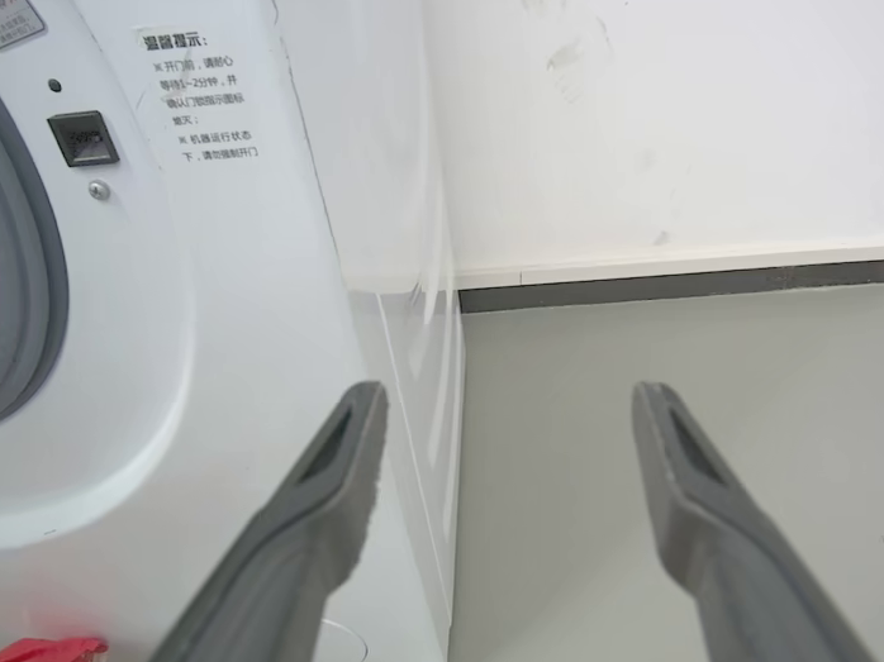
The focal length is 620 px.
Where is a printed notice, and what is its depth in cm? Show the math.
Location: (195, 89)
Opposite edges: (186, 28), (209, 164)
Size in the image = sqrt((209 - 186)^2 + (164 - 28)^2) = 138 px
Real size ≈ 4.9 cm
Distance = focal length * real size / size in the image = 620 * 4.9 / 138 = 22.0 cm
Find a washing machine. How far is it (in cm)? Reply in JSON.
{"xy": [72, 247], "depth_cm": 29.4}
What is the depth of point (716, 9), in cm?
73.8
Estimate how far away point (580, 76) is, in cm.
79.1
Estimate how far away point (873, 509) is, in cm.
65.1
